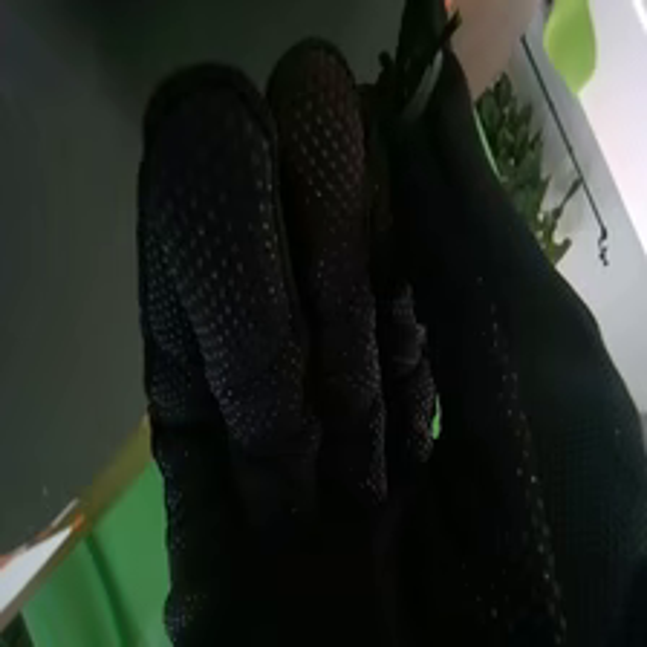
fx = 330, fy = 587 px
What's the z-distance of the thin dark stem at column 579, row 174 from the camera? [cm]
220.9
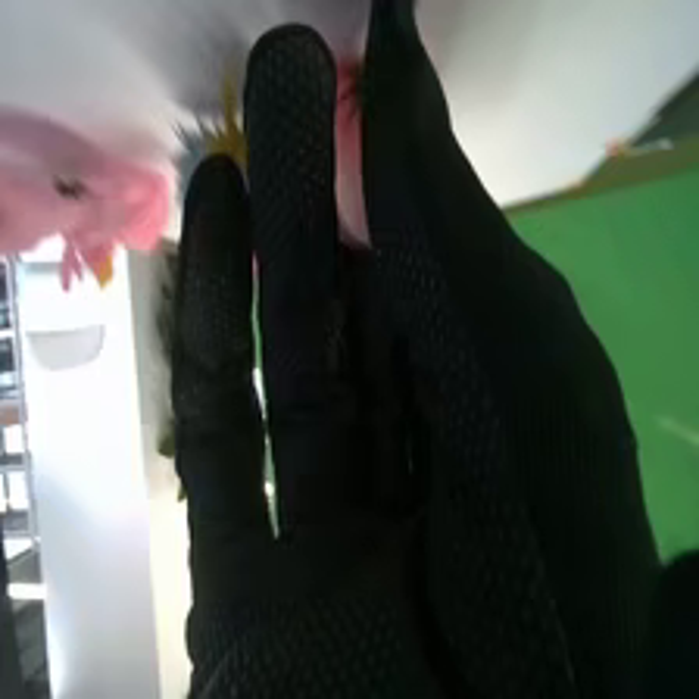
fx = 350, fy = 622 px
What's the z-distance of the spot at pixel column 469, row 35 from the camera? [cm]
11.6
